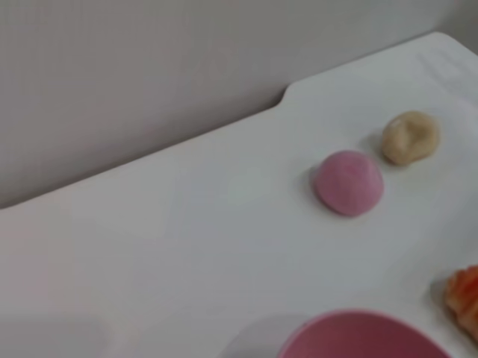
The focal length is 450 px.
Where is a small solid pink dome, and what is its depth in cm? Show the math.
Position in the image: (349, 180)
Opposite edges: (326, 159), (373, 206)
Size in pixels = sqrt((373 - 326)^2 + (206 - 159)^2) = 66 px
Real size ≈ 6.3 cm
Depth = focal length * real size / size in pixels = 450 * 6.3 / 66 = 43.0 cm
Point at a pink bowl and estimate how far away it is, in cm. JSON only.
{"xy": [342, 333], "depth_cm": 30.5}
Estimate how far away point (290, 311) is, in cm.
36.2
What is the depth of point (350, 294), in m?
0.386
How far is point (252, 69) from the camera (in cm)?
48.5
